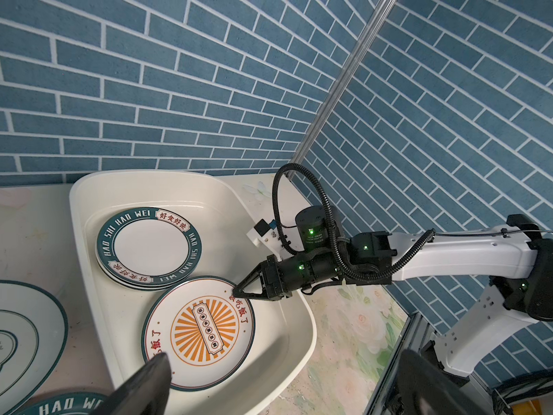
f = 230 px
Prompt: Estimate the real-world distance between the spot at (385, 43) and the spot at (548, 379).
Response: 103.2cm

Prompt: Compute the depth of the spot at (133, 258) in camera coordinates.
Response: 43.7cm

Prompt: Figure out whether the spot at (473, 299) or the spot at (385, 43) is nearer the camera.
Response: the spot at (473, 299)

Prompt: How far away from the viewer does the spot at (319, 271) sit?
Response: 37.9cm

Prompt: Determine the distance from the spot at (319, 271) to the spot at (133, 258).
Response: 34.4cm

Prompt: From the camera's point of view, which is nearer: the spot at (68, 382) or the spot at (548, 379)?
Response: the spot at (68, 382)

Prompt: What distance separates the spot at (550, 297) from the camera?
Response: 28.3cm

